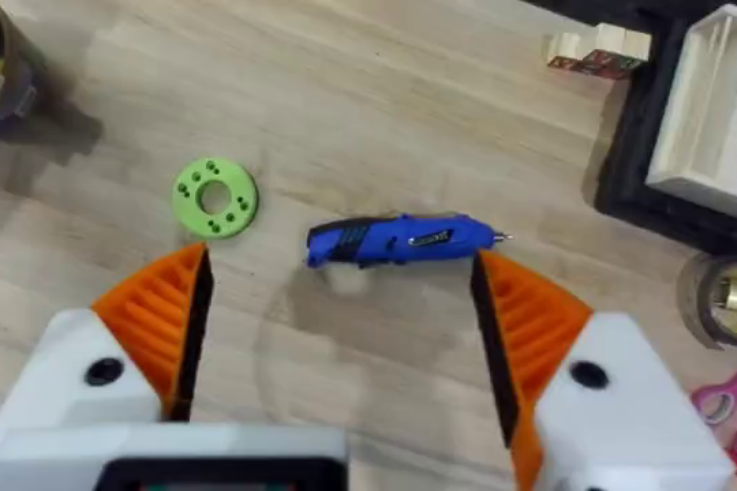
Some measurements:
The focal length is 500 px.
Query: Before I do anything, I need to know how wide the green disc is. (Unit: cm)
Result: My estimate is 9.0 cm.
